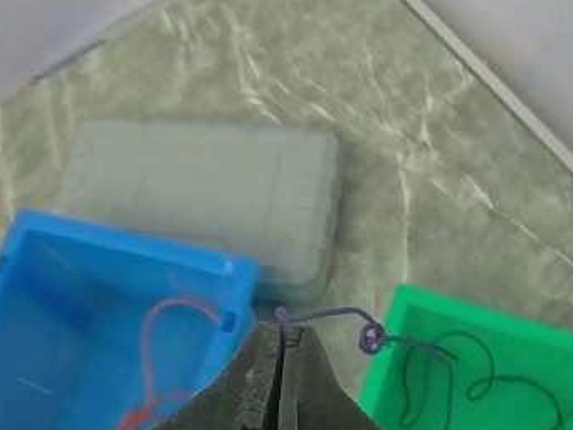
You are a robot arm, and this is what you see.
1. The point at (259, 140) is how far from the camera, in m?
0.506 metres
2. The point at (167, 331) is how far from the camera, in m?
0.500 metres
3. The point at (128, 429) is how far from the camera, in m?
0.472 metres
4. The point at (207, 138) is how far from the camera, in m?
0.513 metres
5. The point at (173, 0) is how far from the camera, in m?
0.643 metres
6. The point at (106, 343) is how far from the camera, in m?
0.504 metres
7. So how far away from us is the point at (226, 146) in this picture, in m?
0.508 metres
